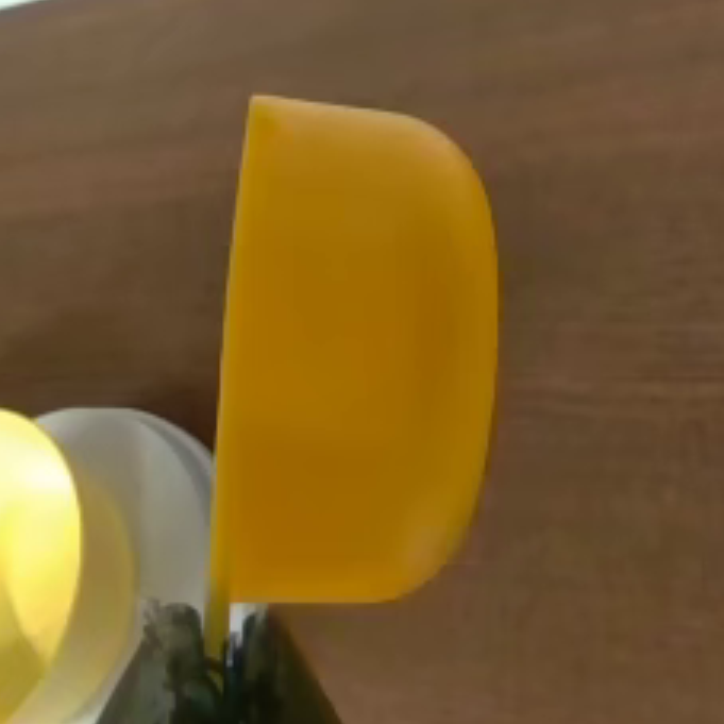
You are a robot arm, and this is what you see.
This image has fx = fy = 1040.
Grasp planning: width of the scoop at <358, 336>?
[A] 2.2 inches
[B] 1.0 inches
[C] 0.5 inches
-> [B] 1.0 inches
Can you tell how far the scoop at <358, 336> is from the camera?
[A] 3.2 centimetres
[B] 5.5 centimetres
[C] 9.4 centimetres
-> [C] 9.4 centimetres
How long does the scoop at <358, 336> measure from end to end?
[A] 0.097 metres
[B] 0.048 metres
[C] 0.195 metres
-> [B] 0.048 metres
